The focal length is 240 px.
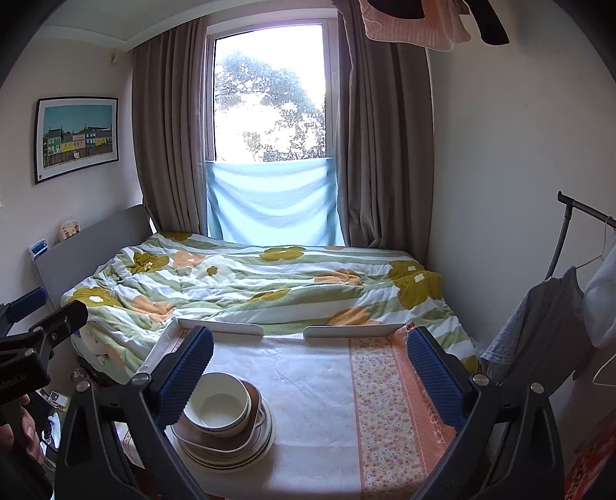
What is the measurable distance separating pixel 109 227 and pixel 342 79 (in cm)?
181.1

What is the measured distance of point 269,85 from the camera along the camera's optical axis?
4.613 feet

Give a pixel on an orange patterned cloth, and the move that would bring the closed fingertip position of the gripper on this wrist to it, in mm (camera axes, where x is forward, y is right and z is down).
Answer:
[385, 404], offset (263, 154, 248)

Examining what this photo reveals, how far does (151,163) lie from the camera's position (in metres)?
1.42

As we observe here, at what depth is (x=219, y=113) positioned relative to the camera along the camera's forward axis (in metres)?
1.48

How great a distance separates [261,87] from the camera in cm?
141.1

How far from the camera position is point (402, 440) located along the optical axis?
0.31m

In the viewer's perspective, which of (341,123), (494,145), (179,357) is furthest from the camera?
(341,123)

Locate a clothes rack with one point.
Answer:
[563,236]

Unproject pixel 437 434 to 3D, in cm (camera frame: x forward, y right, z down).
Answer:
(30.1, 24.2, 32.1)

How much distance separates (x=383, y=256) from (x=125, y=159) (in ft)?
6.80

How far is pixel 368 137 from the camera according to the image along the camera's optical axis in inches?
49.84

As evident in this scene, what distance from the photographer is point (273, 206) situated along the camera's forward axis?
1674mm

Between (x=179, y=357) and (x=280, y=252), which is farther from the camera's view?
(x=280, y=252)

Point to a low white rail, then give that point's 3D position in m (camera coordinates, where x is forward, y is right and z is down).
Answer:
[220, 327], at (0.590, -0.237, 0.176)

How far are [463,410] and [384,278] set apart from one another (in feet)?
3.86

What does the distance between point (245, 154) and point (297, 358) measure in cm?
156.9

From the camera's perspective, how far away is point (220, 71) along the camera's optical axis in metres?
1.34

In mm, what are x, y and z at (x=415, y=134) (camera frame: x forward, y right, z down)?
(1249, 697, -826)

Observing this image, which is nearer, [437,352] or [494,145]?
[437,352]
